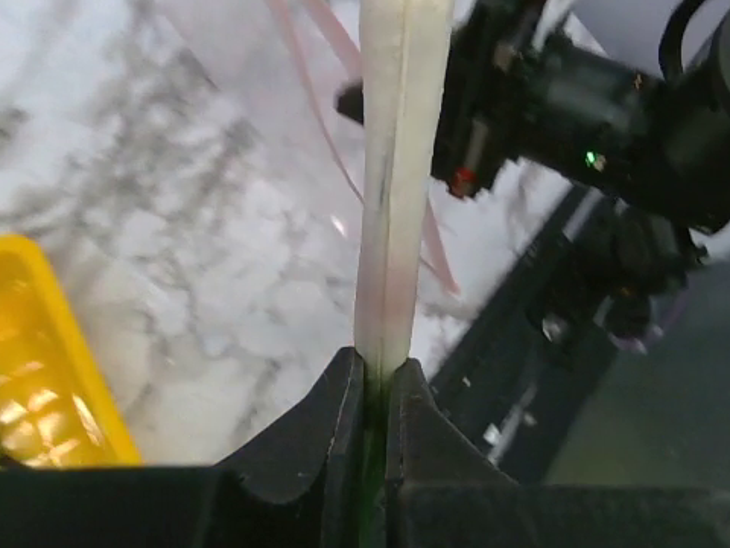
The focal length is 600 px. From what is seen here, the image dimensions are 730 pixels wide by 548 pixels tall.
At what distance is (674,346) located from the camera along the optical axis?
0.663 metres

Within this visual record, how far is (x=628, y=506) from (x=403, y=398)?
0.078 meters

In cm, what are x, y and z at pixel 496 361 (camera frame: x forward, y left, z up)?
(56.6, -12.7, -8.5)

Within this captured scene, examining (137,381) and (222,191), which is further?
(222,191)

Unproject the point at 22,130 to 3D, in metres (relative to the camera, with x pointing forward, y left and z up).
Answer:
(0.453, 0.251, 0.105)

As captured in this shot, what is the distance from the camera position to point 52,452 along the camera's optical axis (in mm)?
407

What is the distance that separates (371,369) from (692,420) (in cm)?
65.5

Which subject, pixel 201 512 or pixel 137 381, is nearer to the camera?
pixel 201 512

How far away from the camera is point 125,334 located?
44.6cm

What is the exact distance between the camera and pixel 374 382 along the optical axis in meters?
0.124

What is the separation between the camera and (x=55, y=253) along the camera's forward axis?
441 mm

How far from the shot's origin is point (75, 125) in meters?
0.468

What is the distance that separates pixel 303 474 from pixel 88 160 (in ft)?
1.486

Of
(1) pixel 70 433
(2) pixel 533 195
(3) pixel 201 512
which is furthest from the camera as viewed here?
(2) pixel 533 195

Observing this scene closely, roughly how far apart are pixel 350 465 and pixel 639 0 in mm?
784

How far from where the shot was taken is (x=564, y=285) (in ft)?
2.005

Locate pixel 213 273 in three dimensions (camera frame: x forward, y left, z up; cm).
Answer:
(48.2, 12.0, 0.0)

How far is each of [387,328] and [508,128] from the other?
167 mm

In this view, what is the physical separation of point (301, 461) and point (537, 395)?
0.532 m

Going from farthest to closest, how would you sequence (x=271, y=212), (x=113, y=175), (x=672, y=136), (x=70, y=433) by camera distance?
(x=271, y=212)
(x=113, y=175)
(x=70, y=433)
(x=672, y=136)

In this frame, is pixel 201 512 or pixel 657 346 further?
pixel 657 346

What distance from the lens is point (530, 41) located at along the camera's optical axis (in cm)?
23.7

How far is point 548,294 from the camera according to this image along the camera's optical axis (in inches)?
23.69
